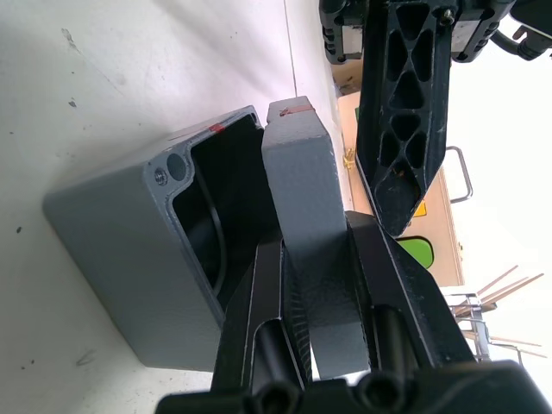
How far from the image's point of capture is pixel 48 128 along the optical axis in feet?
0.31

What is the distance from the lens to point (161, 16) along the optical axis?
0.15 m

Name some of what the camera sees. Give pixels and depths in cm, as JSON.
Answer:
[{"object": "lid", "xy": [304, 197], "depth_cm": 7.9}, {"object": "box", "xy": [129, 226], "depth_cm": 8.3}]

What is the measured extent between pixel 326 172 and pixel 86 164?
76 millimetres

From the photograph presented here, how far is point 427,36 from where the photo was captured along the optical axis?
108mm

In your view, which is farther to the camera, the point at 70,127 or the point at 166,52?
the point at 166,52

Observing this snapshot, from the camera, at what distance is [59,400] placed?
0.09m

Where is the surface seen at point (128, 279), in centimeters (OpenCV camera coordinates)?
(-4.2, 2.1, 9.4)

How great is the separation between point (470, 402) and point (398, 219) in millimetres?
75

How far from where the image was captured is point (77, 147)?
0.10 meters

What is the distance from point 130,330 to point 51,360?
0.073ft

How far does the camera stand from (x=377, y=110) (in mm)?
112

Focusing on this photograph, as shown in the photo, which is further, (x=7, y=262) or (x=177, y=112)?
(x=177, y=112)

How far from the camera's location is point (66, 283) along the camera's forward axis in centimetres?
9.2

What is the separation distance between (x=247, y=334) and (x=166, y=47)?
0.14m

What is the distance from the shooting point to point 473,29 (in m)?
0.12

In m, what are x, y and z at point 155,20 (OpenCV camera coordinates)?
(-0.053, -0.080, 0.144)
